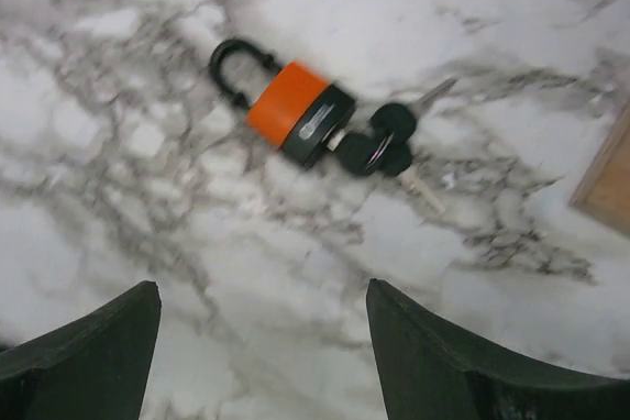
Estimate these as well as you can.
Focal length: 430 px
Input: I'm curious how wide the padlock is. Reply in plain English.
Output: In reality, the padlock is 41mm wide.
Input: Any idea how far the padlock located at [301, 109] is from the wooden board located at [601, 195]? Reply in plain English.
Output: The wooden board located at [601, 195] lies at a distance from the padlock located at [301, 109] of about 155mm.
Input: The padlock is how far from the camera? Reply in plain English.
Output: The photo places the padlock at a depth of 219mm.
